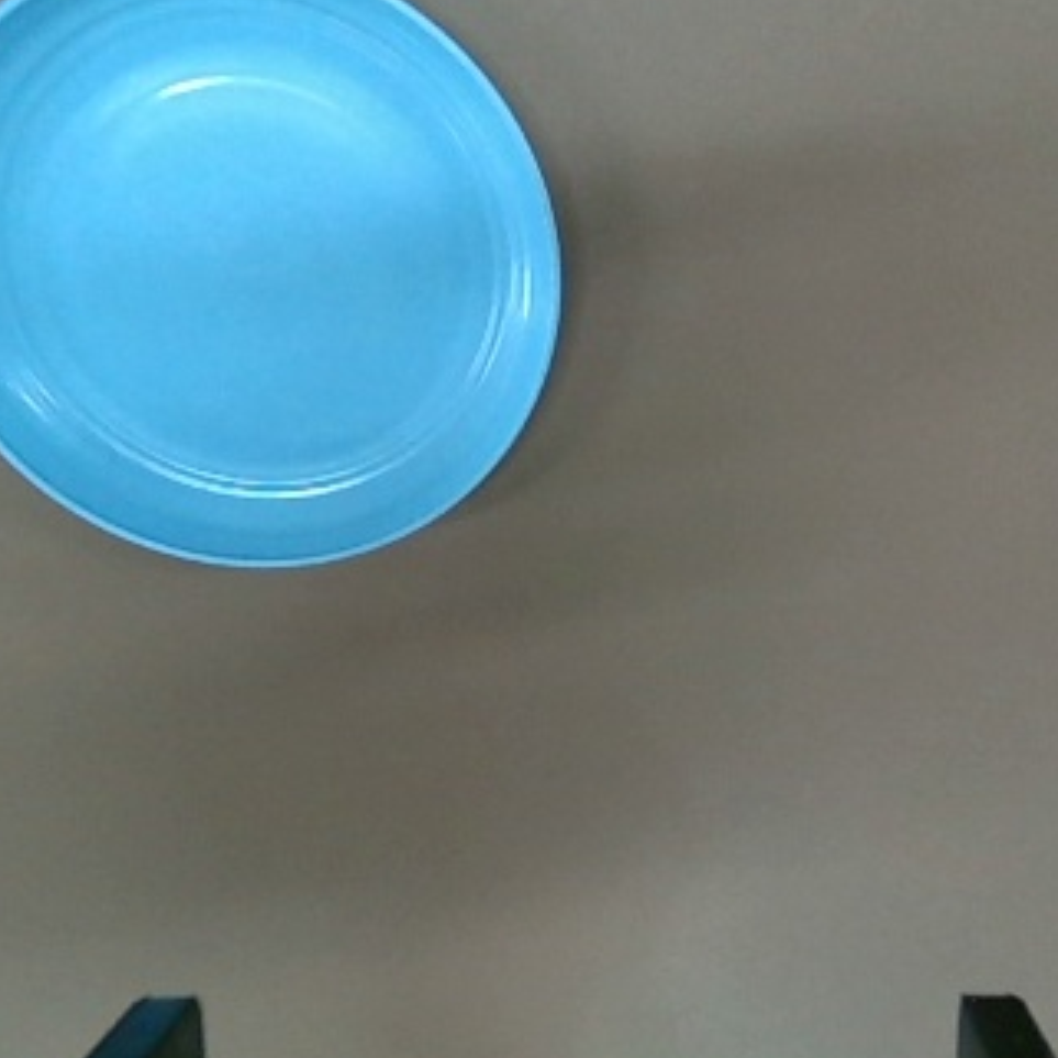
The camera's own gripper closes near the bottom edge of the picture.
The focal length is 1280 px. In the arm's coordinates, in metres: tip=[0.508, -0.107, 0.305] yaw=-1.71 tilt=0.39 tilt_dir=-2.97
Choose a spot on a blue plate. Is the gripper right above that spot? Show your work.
Blue plate: pixel (235, 248)
Going straight down, the gripper lands at: (522, 347)
Gap right in the picture ≈ -0.090 m
Gap up in the picture ≈ 0.034 m
Picture right, in the arm's axes = (cos(yaw), sin(yaw)) = (cos(-1.71), sin(-1.71)) = (-0.139, -0.990)
Picture up, in the arm's axes = (-sin(yaw), cos(yaw)) = (0.990, -0.139)
Move = gap right × picture right + gap up × picture up = -0.090 × (-0.139, -0.990) + 0.034 × (0.990, -0.139) = (0.046, 0.084) m
New position = tip + move = (0.508, -0.107) + (0.046, 0.084) = (0.554, -0.023) m
Length of the move = √(0.046² + 0.084²) = 0.096 m
Lined up (within 0.02 m)? 0.096 ≥ 0.02, so no
